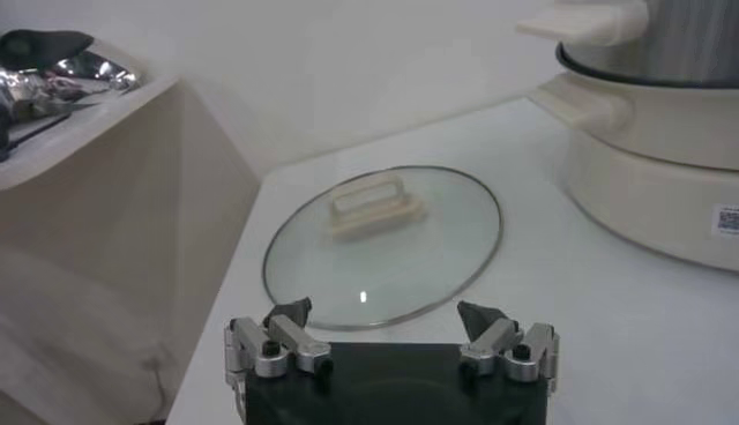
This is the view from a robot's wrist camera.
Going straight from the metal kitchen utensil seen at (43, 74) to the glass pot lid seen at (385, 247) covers fifty-four centimetres.
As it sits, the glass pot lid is six centimetres tall.
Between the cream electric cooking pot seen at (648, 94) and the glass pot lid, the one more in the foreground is the cream electric cooking pot.
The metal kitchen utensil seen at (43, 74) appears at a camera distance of fifty-three centimetres.
